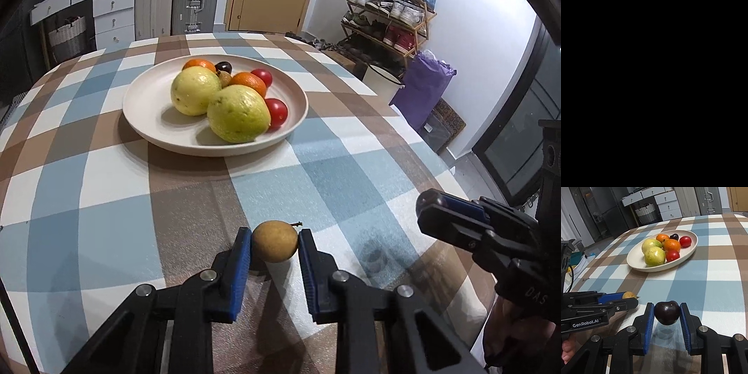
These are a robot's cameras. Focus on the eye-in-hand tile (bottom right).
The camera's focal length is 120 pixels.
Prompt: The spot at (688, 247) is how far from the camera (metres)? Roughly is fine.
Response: 0.33 meters.

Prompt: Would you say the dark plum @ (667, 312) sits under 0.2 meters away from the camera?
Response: yes

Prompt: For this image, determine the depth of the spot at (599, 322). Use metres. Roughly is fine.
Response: It's about 0.12 meters away.

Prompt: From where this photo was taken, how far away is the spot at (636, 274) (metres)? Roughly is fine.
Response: 0.33 meters or so.

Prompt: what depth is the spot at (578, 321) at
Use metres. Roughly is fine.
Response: 0.10 meters, roughly.

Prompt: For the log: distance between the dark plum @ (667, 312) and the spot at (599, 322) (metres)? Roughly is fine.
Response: That's roughly 0.08 meters.

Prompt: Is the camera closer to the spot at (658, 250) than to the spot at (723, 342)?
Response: no

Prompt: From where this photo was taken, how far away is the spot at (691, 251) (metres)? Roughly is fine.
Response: Looks like 0.27 meters.

